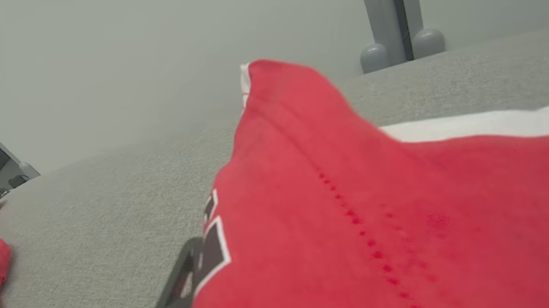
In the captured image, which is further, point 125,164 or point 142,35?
point 142,35

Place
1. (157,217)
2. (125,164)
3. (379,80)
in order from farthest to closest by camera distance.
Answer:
(125,164)
(379,80)
(157,217)

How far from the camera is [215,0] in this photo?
60.4 cm

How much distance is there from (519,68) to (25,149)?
1.047m

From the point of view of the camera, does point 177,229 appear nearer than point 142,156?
Yes

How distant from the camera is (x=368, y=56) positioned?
24.23 inches

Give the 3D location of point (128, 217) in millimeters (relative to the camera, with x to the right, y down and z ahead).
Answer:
(-109, 47, 266)

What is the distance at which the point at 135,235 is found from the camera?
243 mm

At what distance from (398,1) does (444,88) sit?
1.227 ft

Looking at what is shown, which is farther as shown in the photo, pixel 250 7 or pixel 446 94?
pixel 250 7

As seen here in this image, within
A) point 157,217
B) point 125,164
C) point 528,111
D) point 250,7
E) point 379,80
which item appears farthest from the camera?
point 250,7

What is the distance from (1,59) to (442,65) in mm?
836

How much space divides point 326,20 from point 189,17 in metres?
0.213

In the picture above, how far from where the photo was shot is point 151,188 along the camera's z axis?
11.43 inches

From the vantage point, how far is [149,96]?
2.435 feet

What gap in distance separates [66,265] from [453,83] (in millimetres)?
283

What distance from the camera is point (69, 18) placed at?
65.7cm

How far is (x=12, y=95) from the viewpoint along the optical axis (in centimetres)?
79.9

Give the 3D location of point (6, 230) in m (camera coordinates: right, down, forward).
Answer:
(-0.293, 0.080, 0.362)

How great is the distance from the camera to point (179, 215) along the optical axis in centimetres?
23.9

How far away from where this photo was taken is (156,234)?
9.16 inches

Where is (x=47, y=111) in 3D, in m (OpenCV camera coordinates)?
(-0.519, -0.103, 0.813)

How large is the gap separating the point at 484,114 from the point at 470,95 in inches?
0.88
